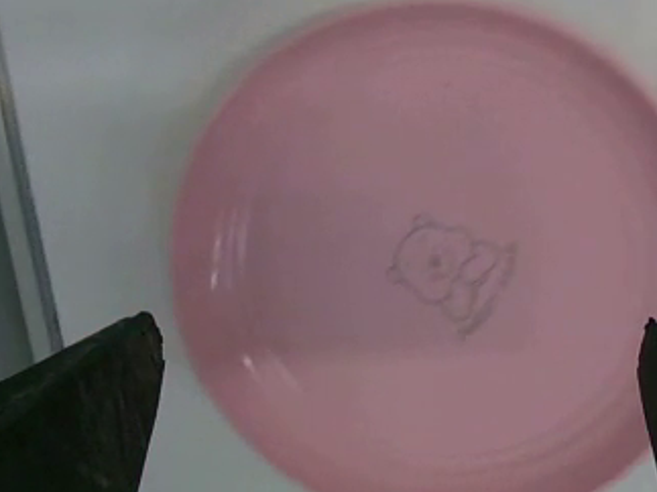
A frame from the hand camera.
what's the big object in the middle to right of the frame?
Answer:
It's a round pink plate with a small cartoon animal drawn on it.
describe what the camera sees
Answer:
A glossy plate with a faint bear-like cartoon rests on a white surface, with dark gripper fingers showing at the lower left and right edges.
Find out if the pink plate @ (444, 259) is farther than 71 cm from the camera
Answer:
No.
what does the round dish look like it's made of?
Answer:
probably glossy plastic or melamine
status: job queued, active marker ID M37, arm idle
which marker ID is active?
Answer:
M37
